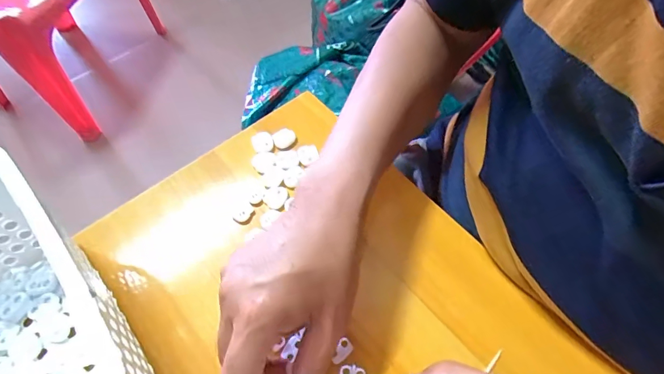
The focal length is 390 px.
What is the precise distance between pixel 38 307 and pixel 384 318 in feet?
0.87

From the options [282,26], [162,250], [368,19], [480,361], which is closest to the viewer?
[480,361]

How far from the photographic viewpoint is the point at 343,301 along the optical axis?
0.24m

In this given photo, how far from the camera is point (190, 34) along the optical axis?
1.19 m

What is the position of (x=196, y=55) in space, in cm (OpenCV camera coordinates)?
(-41.9, -40.5, 119.7)

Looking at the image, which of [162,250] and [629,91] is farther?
[162,250]

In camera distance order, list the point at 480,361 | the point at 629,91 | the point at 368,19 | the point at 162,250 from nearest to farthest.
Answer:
the point at 629,91
the point at 480,361
the point at 162,250
the point at 368,19

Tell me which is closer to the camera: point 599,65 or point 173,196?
point 599,65

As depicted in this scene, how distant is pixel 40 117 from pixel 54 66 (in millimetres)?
359

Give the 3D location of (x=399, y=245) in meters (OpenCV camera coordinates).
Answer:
(0.058, 0.050, 0.336)

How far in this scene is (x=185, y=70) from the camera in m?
1.21

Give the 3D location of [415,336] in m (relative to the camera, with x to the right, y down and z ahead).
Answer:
(0.065, 0.117, 0.303)

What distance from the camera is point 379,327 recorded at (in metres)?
0.30

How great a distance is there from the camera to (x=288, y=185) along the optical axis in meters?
0.36

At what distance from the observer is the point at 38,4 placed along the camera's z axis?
104.8 centimetres

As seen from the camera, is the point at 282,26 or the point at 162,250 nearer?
the point at 162,250

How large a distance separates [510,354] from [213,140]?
1161 millimetres

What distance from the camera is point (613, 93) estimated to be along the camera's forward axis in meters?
0.21

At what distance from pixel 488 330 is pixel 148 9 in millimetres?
1230

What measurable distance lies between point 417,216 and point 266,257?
160mm

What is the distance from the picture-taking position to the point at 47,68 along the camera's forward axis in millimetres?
847

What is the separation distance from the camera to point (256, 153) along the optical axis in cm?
37.6

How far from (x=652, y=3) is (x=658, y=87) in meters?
0.04
